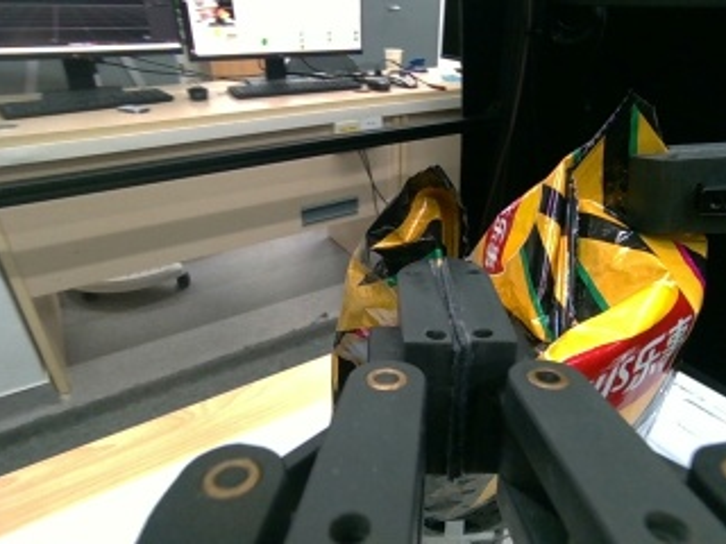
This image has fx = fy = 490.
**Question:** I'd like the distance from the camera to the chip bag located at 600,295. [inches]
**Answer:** I'd estimate 6 in.

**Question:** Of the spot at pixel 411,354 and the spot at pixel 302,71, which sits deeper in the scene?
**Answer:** Farther: the spot at pixel 302,71

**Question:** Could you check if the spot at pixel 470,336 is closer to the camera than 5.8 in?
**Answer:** Yes.

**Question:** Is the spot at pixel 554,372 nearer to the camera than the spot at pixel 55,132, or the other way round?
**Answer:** The spot at pixel 554,372 is in front.

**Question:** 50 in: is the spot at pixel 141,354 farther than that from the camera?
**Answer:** Yes.

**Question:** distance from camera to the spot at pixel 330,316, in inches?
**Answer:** Approximately 70 in.

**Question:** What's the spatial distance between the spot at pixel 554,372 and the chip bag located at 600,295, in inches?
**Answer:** Best guess: 4 in.

